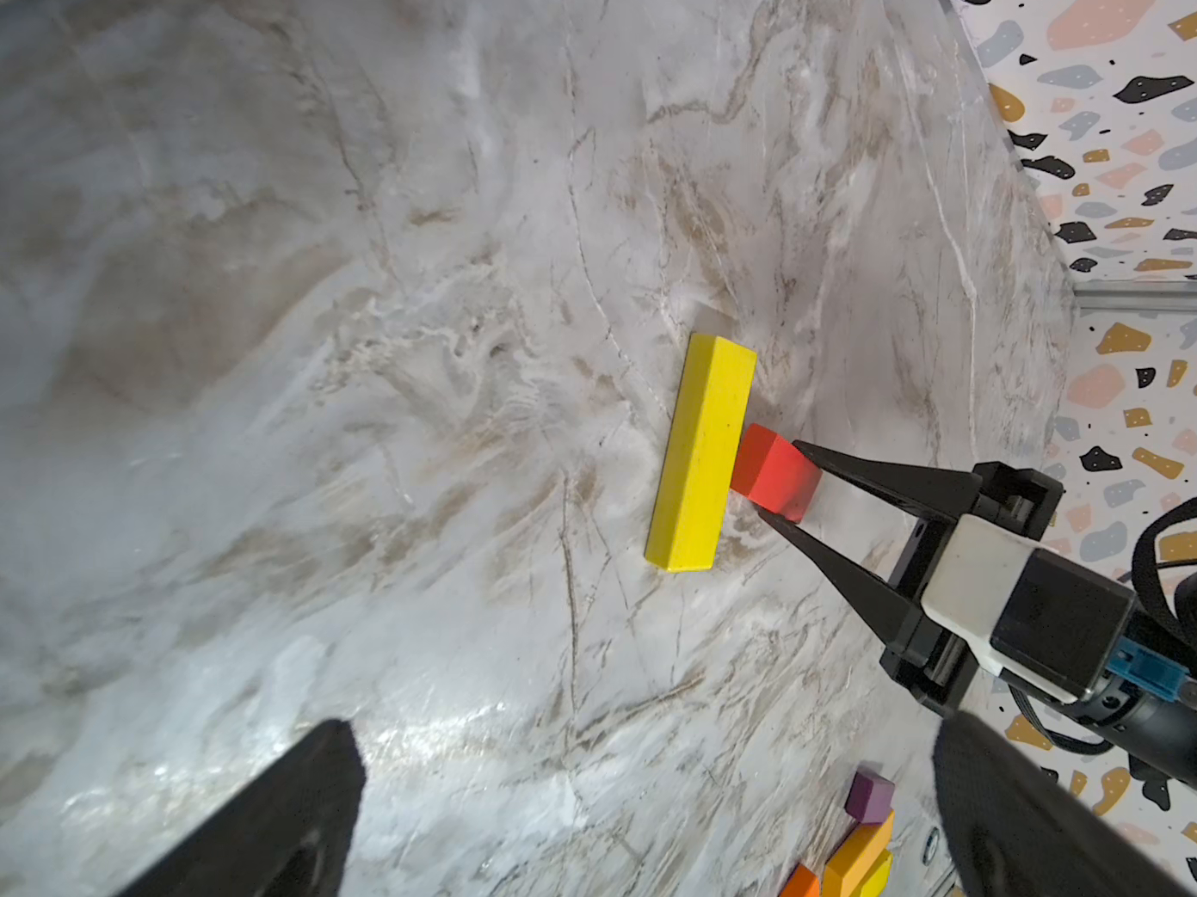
Give the true size of the yellow block located at 718,377 along its longest axis. -> 8.9 cm.
